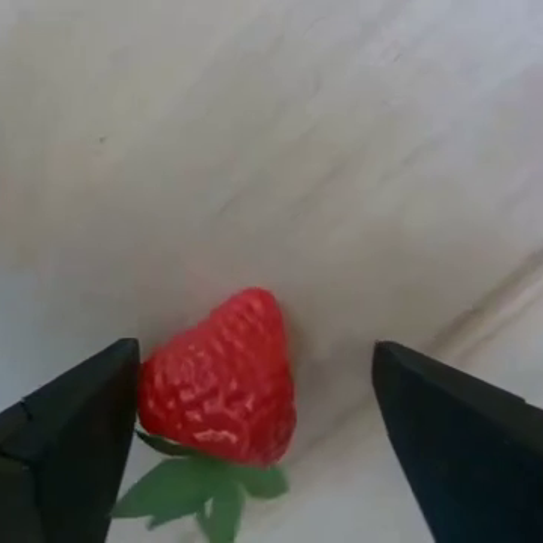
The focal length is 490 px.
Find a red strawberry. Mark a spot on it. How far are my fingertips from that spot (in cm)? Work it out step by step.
Where the fingertips would meet: pixel (259, 361), depth ~ 11.0 cm
Red strawberry: pixel (214, 379), depth ~ 9.0 cm
Ahead = object depth - fingertip depth = 9.0 - 11.0 = -2.0 cm
Right of the fingertips ~ -1.0 cm
Down from the fingertips ~ 0.0 cm
Total distance = sqrt(ahead**2 + right**2 + down**2) = sqrt((-2.0)**2 + (-1.0)**2 + 0.0**2) = 2.2 cm
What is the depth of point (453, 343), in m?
0.104
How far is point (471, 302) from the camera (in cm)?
10.2
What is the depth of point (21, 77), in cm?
9.4
